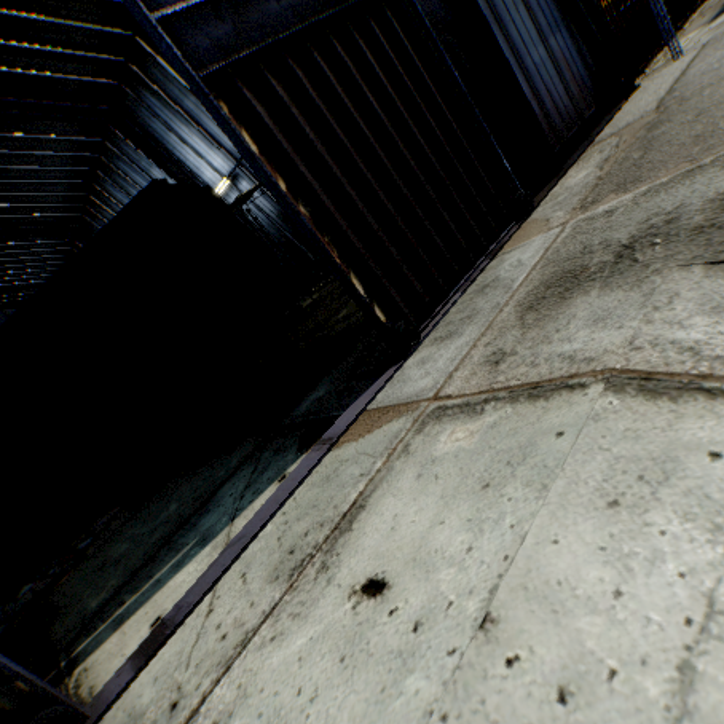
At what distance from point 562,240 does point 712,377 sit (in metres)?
4.43

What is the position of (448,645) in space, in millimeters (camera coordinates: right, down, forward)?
(511, 1664, 2786)

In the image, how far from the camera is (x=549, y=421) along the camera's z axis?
155 inches

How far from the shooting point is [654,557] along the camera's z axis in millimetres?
2617

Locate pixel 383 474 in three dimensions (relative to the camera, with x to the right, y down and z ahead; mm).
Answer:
(236, 1172, 5104)

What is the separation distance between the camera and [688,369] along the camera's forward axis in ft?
11.8

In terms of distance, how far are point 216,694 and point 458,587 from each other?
228 cm

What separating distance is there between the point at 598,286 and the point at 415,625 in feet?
13.3

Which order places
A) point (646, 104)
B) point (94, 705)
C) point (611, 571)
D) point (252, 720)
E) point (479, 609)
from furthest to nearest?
point (646, 104) → point (94, 705) → point (252, 720) → point (479, 609) → point (611, 571)

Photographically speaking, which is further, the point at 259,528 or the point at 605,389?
the point at 259,528

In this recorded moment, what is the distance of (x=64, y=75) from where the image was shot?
70.5ft

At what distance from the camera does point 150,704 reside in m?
4.44

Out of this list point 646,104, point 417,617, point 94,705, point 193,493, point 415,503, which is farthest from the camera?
point 646,104

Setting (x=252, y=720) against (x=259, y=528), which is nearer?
(x=252, y=720)

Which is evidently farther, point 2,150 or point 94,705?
point 2,150

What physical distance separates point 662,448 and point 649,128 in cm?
848

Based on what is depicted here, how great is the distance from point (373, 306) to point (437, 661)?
557cm

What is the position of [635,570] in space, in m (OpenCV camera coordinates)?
(1.53, 1.17, 2.61)

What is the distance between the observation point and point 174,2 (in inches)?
271

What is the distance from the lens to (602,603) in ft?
8.35

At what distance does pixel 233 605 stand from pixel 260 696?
1491 mm

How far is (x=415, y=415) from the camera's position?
578 cm

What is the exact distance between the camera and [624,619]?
2.43 metres
